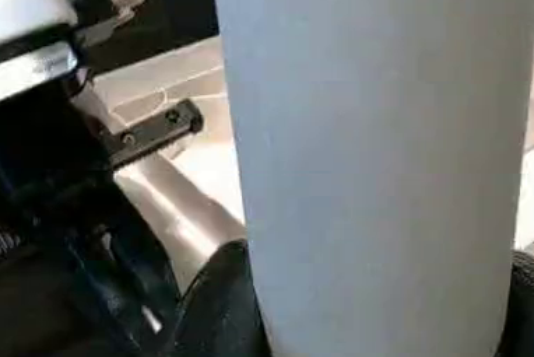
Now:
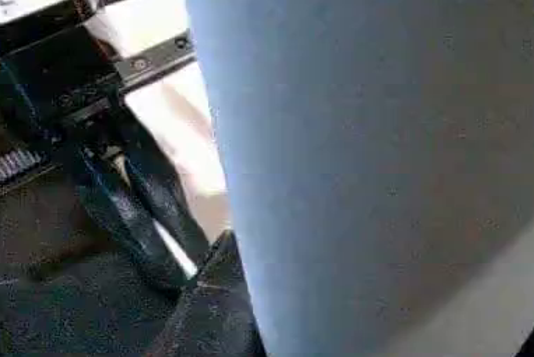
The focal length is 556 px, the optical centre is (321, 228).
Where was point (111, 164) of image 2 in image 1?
[96, 243]
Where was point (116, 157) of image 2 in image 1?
[102, 235]
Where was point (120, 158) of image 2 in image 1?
[106, 237]
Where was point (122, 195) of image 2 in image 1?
[107, 277]
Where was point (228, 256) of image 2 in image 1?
on the gripper
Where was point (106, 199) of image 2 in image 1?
[90, 282]
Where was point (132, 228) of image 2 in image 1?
[117, 317]
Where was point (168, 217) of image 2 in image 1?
[156, 303]
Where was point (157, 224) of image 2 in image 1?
[144, 311]
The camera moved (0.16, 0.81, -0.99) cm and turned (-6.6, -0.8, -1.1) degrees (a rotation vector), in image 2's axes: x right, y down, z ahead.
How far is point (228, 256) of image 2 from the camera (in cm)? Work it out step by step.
In image 1: it moves with the camera, so can't triangulate
Estimated depth ≈ 9.1 cm
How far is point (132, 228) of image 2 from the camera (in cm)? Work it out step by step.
In image 1: (117, 317)
Lens distortion: small
With the camera's turn undone = (117, 317) rotated by (6.6, 0.8, 1.1) degrees = (127, 248)
Shift in y = 248 − 228 = 20 px
Pixels from centre = 248 − 228 = 20 px
Depth = (focal length × move down − pixels from centre × move ahead) ÷ shift = (556 × 0.81 − 20 × (-0.99)) ÷ 20 = (450.36 − (-19.8)) ÷ 20 = 470.16 ÷ 20 = 23.5 cm
